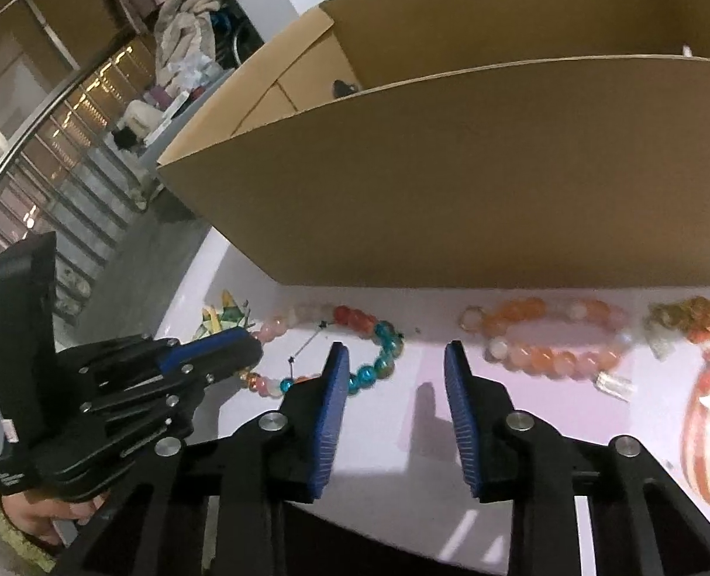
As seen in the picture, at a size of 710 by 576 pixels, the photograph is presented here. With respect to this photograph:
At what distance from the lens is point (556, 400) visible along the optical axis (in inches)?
5.08

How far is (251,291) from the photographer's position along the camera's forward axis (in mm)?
263

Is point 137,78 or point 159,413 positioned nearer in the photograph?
point 159,413

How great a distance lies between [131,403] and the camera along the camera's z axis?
154 mm

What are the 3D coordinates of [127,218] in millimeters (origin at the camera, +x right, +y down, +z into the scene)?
(-1601, -451, 2120)

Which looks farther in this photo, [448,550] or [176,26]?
[176,26]

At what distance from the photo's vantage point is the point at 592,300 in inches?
5.42

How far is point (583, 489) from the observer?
0.205ft

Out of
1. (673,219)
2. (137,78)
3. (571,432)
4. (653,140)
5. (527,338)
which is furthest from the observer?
(137,78)

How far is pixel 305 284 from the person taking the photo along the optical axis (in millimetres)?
236

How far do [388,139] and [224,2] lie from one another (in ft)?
7.17

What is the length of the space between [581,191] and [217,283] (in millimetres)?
274

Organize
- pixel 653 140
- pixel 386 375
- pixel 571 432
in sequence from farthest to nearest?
pixel 386 375 → pixel 571 432 → pixel 653 140

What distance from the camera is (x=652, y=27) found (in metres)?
0.15

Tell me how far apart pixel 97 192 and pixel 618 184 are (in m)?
2.65

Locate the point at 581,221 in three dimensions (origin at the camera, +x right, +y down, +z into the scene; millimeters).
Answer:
(81, -24, 110)

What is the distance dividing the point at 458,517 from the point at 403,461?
0.04 metres

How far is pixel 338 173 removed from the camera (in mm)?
128

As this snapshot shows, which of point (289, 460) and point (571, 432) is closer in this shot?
point (289, 460)

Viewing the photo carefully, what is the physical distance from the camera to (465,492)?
130 mm

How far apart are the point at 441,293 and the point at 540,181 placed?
91 mm

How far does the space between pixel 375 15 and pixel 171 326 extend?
1.078ft

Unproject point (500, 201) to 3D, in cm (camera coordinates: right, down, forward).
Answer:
(5.1, -3.0, 11.6)
